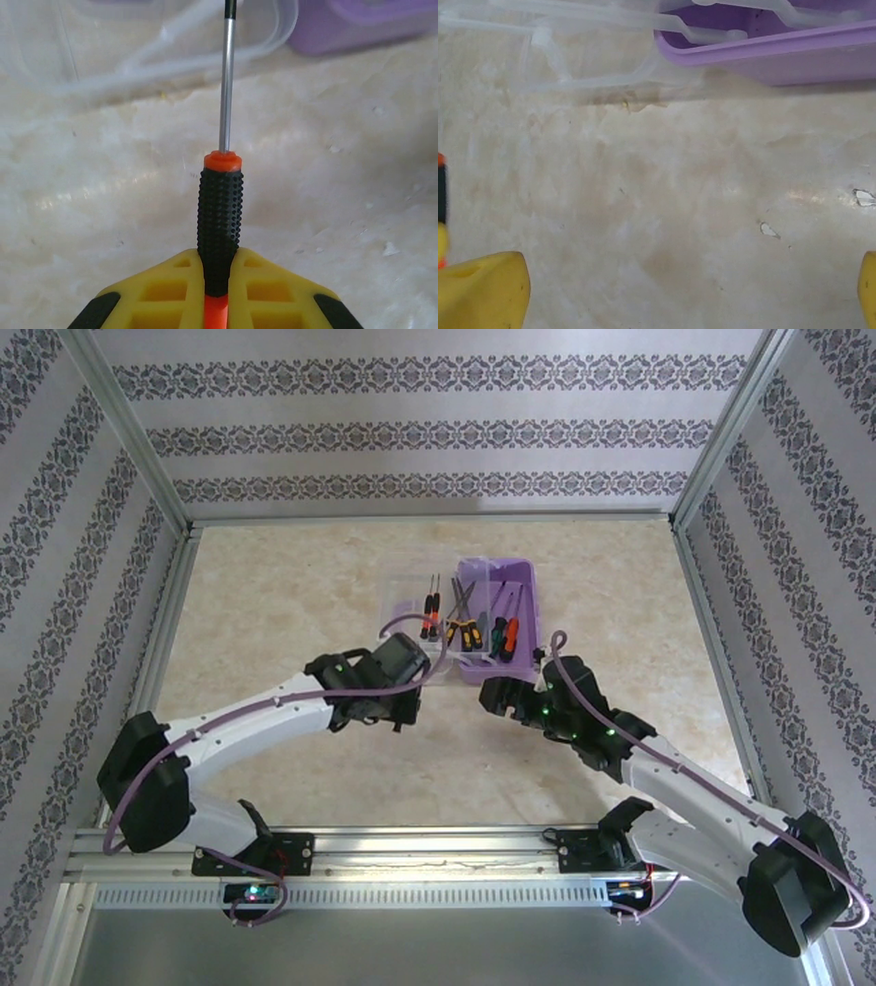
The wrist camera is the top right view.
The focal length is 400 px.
Prompt: Shift needed to aim at the purple box at (853, 46), excluding any forward motion, in mm?
Response: Right: 50 millimeters, up: 40 millimeters.

Prompt: Report the distance the purple box at (853, 46) lies ahead of the fingertips along the gripper's heading. [mm]
Response: Approx. 52 millimeters.

